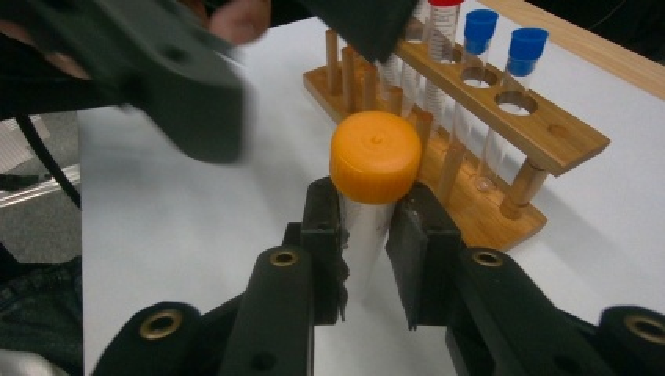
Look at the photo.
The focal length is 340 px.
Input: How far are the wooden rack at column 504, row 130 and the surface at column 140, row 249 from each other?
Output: 24.7 cm
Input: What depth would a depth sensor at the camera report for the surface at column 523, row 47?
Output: 16.6 cm
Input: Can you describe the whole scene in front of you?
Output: Your black gripper's jaws are on either side of a clear tube with an orange cap, above a white surface. Behind it is a wooden rack with clear tubes in it, some with blue caps and one with a red cap. At the upper left there's another dark, blurry device and part of a person's hand.
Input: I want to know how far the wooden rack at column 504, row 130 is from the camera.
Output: 18.4 cm
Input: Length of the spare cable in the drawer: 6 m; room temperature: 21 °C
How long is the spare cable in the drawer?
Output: The spare cable is 6 m long.
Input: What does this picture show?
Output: A black gripper is at a clear tube with an orange cap, in front of a wooden rack of capped tubes on a white surface.
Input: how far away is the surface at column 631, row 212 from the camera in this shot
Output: 24.1 cm
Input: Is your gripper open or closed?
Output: It's partly closed, with its jaws on either side of a tube.
